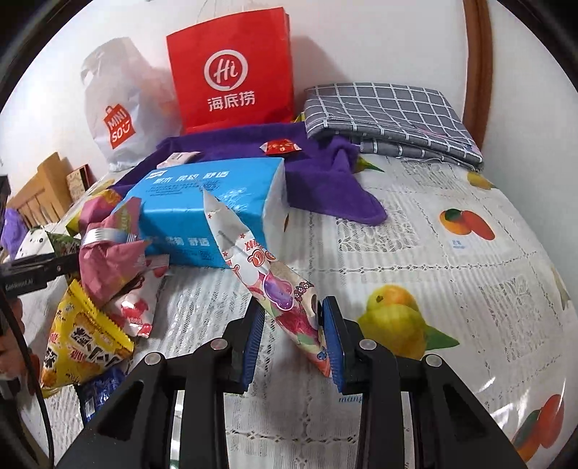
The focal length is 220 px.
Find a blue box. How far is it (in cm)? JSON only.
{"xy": [251, 186], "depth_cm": 14.9}
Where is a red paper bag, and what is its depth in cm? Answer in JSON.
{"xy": [229, 64], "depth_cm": 28.2}
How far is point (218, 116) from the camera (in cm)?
36.1
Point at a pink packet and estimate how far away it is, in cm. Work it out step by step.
Pixel: (285, 295)
Opposite edges: (252, 294), (286, 265)
Size in pixels = √((286 - 252)² + (294 - 265)²) = 45 px
Actual size ≈ 2.2 cm
Depth = focal length × actual size / size in pixels = 220 × 2.2 / 45 = 10.8 cm
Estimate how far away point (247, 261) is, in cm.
10.3
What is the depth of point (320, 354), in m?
0.104
